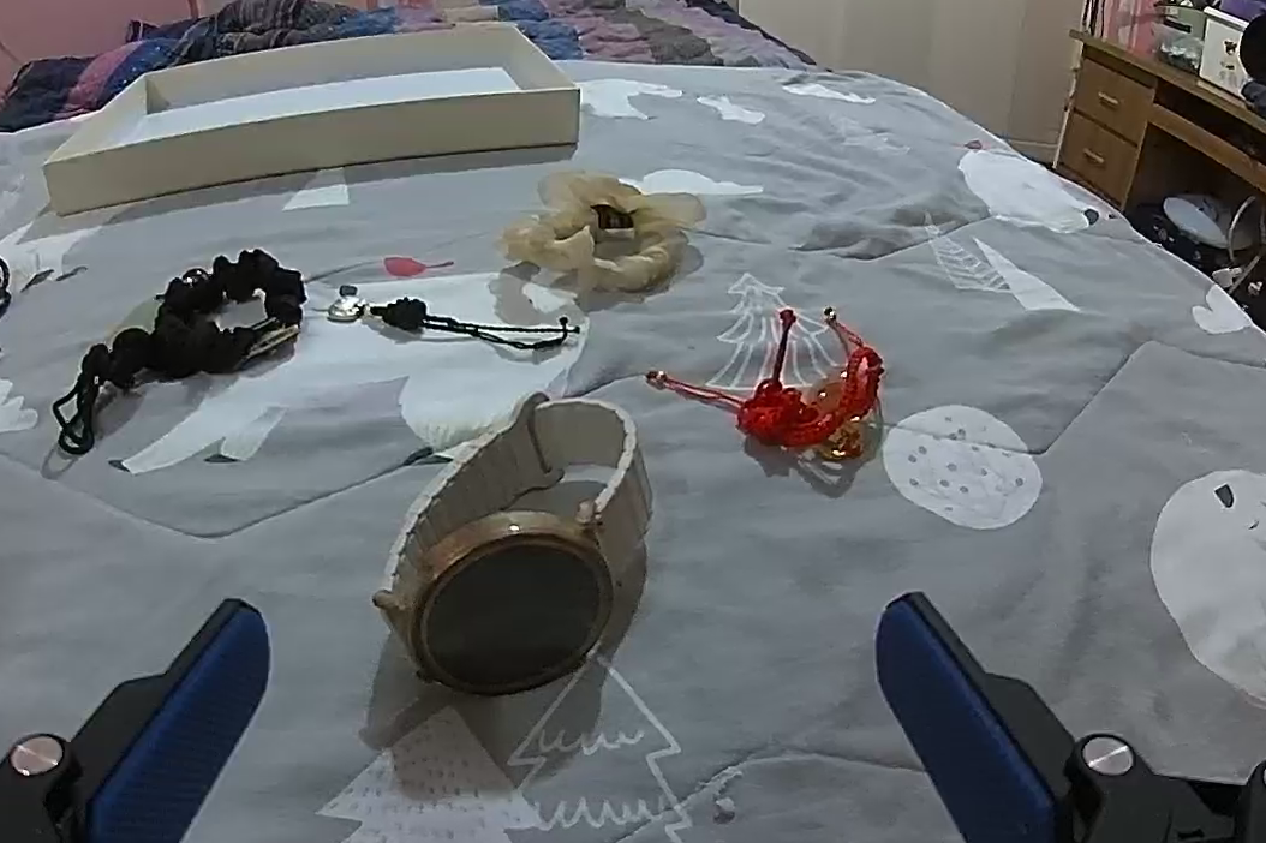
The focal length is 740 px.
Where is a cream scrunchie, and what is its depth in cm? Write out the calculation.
Pixel: (662, 241)
Edges: (527, 218), (681, 253)
Apparent size = √((681 - 527)² + (253 - 218)²) = 158 px
True size ≈ 6.6 cm
Depth = focal length × true size / apparent size = 740 × 6.6 / 158 = 30.9 cm
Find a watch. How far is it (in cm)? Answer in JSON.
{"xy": [495, 593], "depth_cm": 13.9}
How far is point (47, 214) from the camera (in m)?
0.372
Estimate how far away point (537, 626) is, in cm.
14.6
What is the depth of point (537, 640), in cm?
14.8
